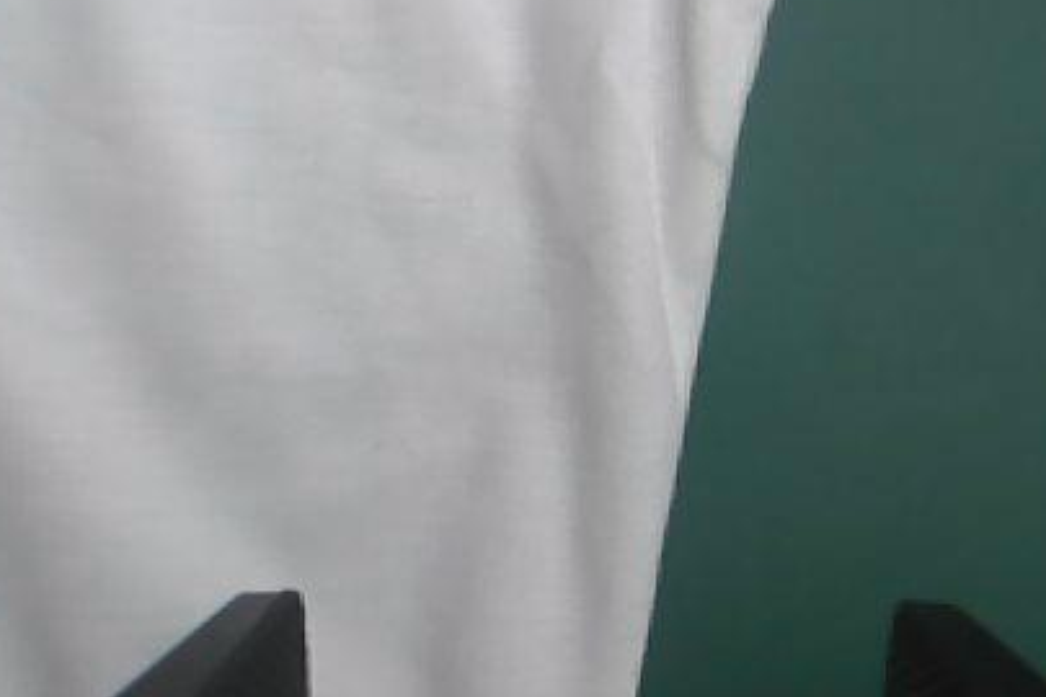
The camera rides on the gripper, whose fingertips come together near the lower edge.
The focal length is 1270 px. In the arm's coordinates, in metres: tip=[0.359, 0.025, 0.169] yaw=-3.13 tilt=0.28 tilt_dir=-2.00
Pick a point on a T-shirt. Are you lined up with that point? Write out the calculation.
T-shirt: pixel (244, 156)
Going straight down, the gripper lands at: (524, 492)
Offset right in the image ≈ -0.043 m
Offset up in the image ≈ 0.053 m
Image right, in the arm's axes = (cos(yaw), sin(yaw)) = (cos(-3.13), sin(-3.13)) = (-1.000, -0.012)
Image up, in the arm's axes = (-sin(yaw), cos(yaw)) = (0.012, -1.000)
Move = offset right × image right + offset up × image up = -0.043 × (-1.000, -0.012) + 0.053 × (0.012, -1.000) = (0.044, -0.052) m
Goal = tip + move = (0.359, 0.025) + (0.044, -0.052) = (0.403, -0.027) m
Length of the move = √(0.044² + (-0.052)²) = 0.068 m
Lined up (within 0.02 m)? 0.068 ≥ 0.02, so no
